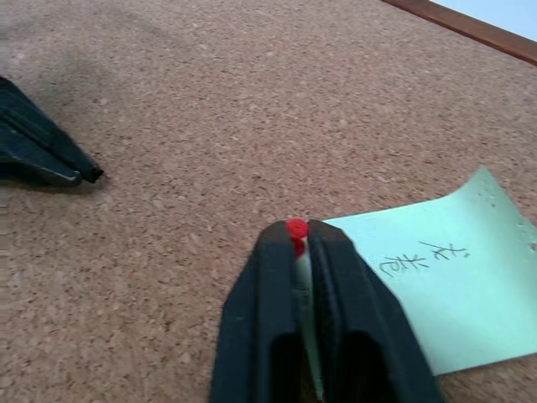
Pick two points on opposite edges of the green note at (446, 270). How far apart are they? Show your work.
True size ≈ 5.2 cm
Edge pixels: (423, 202), (478, 365)
Apparent size = √((478 - 423)² + (365 - 202)²) = 172 px
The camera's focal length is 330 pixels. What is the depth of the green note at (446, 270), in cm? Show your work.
Distance from the camera = focal length · true size / apparent size = 330 · 5.2 / 172 = 10.0 cm
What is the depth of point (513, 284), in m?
0.098
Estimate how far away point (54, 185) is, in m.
0.121
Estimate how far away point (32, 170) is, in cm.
10.7
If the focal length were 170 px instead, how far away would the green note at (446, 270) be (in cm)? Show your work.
Distance from the camera = focal length · true size / apparent size = 170 · 5.2 / 172 = 5.1 cm
